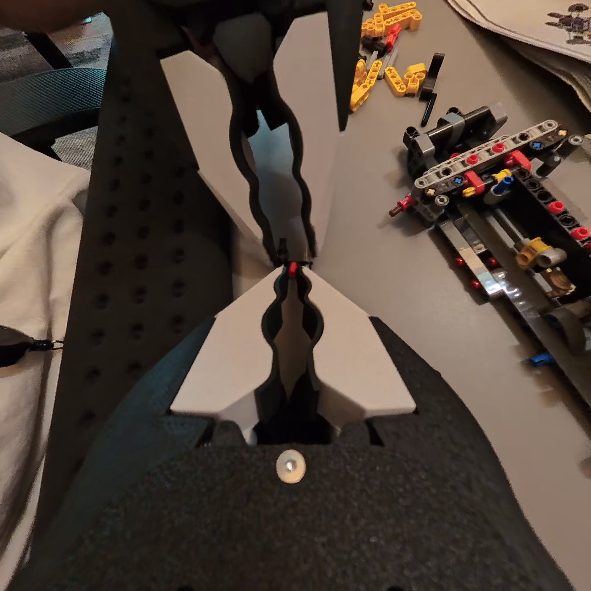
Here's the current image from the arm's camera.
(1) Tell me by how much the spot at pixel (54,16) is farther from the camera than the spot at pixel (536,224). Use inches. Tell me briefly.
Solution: Just about 2.7 inches.
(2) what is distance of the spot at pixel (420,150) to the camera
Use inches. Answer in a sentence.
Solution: It's roughly 6.1 inches from the lens.
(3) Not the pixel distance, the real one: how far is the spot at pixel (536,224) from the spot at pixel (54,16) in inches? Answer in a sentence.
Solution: I'd say 15.1 inches.
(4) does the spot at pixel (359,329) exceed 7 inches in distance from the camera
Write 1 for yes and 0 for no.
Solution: 0
